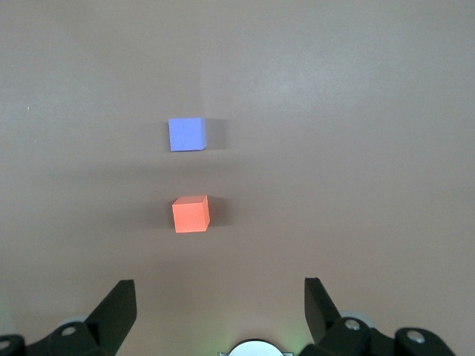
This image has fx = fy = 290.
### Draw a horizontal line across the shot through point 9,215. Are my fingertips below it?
Yep.

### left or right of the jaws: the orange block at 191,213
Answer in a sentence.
Aligning the TCP with the orange block at 191,213 requires a shift to the left.

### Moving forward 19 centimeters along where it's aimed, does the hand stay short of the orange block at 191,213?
Yep.

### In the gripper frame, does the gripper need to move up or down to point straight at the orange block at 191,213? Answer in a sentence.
In the end effector's frame, the vertical direction toward the orange block at 191,213 is down.

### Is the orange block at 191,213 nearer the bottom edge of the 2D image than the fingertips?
Nope.

